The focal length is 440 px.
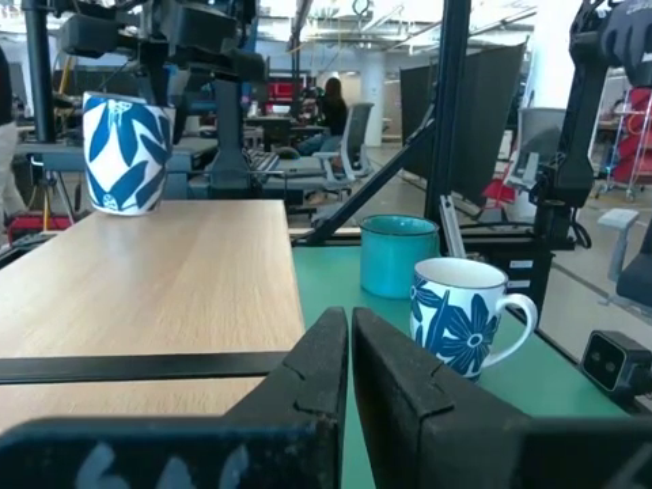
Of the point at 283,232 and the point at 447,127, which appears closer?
the point at 283,232

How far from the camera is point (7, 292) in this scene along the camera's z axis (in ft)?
0.80

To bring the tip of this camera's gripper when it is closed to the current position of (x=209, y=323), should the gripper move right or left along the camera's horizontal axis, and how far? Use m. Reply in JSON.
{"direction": "left", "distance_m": 0.064}

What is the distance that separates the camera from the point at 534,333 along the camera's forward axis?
51.8 centimetres

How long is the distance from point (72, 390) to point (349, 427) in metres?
0.25

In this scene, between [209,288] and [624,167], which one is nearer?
[209,288]

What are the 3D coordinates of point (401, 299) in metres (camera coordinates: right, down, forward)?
(0.102, 0.075, 0.605)

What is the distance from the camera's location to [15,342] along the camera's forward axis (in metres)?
0.19

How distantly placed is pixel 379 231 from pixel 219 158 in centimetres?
29.1

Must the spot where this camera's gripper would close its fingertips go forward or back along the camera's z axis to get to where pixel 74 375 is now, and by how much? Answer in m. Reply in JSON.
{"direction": "forward", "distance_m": 0.061}

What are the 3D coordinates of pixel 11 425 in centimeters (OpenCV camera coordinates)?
(-10.5, 6.1, 14.1)

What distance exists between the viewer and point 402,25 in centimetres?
423.9

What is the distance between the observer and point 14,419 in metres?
0.14

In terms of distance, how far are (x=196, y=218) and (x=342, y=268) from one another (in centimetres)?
33.2

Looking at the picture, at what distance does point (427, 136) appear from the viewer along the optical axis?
76.2cm

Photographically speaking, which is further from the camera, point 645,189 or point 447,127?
point 645,189

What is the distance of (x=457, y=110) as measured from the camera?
28.63 inches

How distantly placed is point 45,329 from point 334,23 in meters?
4.54

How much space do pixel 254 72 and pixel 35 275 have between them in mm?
301

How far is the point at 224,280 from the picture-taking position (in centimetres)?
27.0

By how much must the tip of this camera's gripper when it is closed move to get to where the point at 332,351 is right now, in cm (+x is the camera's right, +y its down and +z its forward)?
(-0.5, -0.1, -3.1)

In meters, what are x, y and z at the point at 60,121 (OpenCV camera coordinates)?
(-0.752, -0.348, 1.211)

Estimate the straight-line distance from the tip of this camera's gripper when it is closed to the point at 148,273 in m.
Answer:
0.21

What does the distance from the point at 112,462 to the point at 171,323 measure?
192mm

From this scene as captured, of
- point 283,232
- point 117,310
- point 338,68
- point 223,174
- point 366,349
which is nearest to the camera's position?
point 366,349

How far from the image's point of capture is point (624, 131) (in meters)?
4.41

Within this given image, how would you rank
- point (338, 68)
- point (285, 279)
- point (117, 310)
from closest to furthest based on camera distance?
point (117, 310), point (285, 279), point (338, 68)
